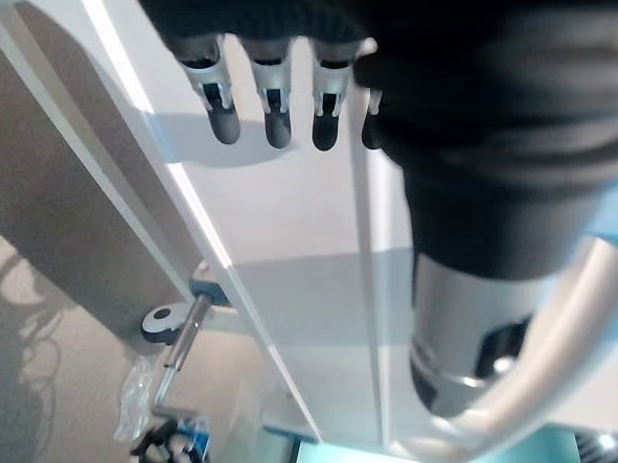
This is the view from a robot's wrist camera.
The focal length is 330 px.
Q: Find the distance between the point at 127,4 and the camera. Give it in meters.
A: roughly 0.166 m
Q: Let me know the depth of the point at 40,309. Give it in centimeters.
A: roughly 59.1 cm
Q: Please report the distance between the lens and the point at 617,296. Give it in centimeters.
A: roughly 19.9 cm
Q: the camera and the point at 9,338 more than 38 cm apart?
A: yep
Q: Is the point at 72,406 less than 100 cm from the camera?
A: yep
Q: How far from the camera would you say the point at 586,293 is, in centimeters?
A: roughly 21.8 cm
